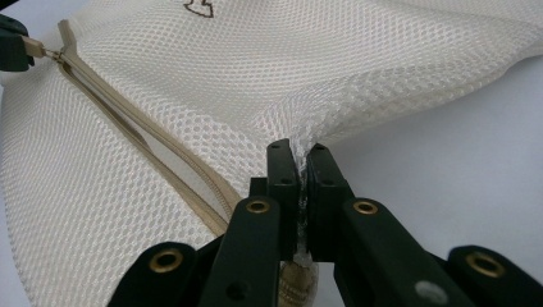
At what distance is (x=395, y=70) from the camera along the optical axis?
11.6 cm

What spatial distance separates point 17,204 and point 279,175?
181mm

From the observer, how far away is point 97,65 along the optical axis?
0.618ft

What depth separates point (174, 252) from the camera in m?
0.058

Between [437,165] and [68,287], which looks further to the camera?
[437,165]

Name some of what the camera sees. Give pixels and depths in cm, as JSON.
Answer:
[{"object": "zipper", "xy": [129, 122], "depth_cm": 16.3}]

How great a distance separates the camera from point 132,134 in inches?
6.28

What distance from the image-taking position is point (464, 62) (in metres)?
0.132

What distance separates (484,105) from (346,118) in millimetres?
107

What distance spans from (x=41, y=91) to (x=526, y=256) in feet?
1.007

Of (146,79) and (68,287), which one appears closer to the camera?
(68,287)

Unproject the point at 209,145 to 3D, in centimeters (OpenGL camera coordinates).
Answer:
(-2.7, 0.4, -12.4)

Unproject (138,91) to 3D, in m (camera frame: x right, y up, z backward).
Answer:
(-0.078, 0.037, -0.165)

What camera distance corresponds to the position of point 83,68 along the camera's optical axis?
0.626ft

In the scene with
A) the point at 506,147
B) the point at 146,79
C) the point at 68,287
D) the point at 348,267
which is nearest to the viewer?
the point at 348,267

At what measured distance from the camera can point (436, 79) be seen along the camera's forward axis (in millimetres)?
118

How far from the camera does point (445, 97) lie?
125mm

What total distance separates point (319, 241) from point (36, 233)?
0.507 feet
